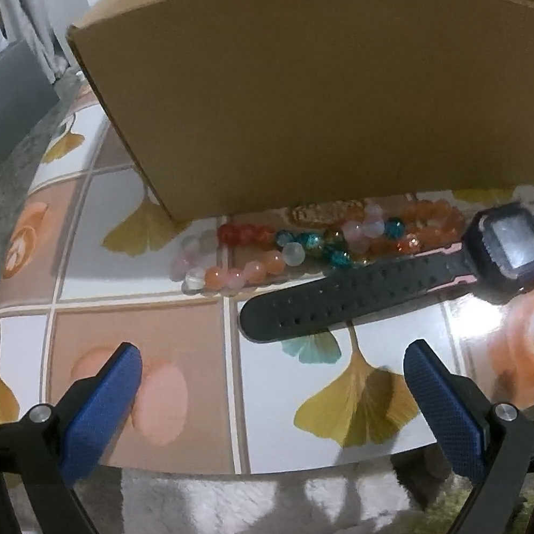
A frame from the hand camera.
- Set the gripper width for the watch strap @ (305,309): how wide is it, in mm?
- about 20 mm
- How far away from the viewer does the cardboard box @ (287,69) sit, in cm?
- about 9.6 cm
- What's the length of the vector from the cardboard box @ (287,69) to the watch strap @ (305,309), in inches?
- about 3.6 in
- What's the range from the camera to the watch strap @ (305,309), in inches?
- about 5.3 in
